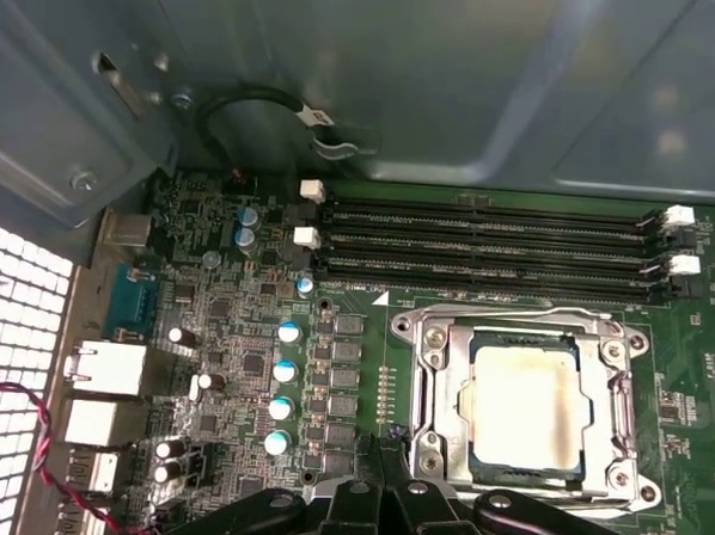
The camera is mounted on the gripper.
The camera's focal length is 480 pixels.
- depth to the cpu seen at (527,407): 178 mm
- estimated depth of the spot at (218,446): 181 mm
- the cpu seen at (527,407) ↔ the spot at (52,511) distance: 171 mm
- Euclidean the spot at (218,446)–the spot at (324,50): 147 mm
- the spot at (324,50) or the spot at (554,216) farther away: the spot at (554,216)
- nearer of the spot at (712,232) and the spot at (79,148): the spot at (79,148)
